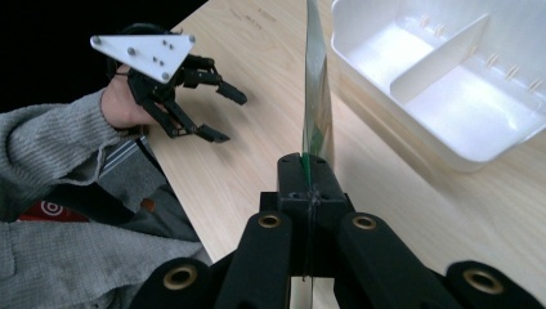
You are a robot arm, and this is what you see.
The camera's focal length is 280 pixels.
How far into the scene is pixel (450, 22), counting from the camera? Tell me briefly.
Answer: 34.7 cm or so.
I'm wondering how far pixel (446, 56) is from pixel (343, 76). Tell me briefly.
Answer: 12.3 cm
Which is nearer in depth, pixel (371, 242) or pixel (264, 124)? Tell me briefly.
Answer: That would be pixel (371, 242).
Pixel (537, 143): less than 70 cm from camera? (yes/no)
Answer: Yes
How far away does pixel (446, 56) sit from the point where this was shot? Tell me briefly.
Answer: Pixel (446, 56) sits about 30.4 cm away.
Can you tell how far pixel (343, 76) is from the camera? Tell me briefly.
Answer: Looks like 38.4 cm.
Less than 57 cm from the camera: is that where pixel (344, 117) is? (yes/no)
Answer: Yes
How far is pixel (371, 242) located from pixel (450, 22)? Tell me briefly.
Answer: I'd say 39.3 cm.
